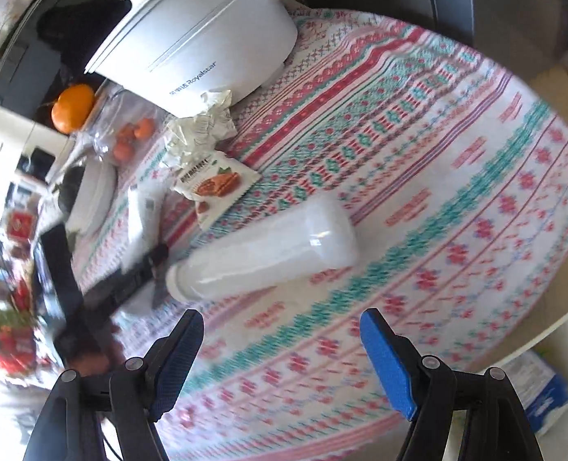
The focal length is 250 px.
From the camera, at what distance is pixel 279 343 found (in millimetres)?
187

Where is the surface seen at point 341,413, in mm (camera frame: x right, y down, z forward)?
(43, 135, 148)

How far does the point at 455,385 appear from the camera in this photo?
5.3 centimetres

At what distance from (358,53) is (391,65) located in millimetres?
44

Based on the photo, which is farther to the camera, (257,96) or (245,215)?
(257,96)

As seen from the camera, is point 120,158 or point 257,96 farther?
point 120,158

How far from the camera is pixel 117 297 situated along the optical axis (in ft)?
0.60

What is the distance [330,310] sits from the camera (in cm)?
17.4

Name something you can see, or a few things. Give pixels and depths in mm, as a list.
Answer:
- translucent plastic bottle (265, 249): 164 mm

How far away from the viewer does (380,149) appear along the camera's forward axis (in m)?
0.18

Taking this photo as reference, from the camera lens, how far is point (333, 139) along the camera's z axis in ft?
0.68

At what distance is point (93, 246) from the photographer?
40.2cm

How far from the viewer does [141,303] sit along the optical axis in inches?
9.76

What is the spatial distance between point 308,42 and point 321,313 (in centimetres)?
30.9

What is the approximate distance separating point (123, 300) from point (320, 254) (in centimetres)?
17.8

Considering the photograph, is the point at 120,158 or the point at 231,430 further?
the point at 120,158

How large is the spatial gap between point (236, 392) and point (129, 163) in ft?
1.35

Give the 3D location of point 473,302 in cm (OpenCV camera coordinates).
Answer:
(12.4, 4.4, 12.6)
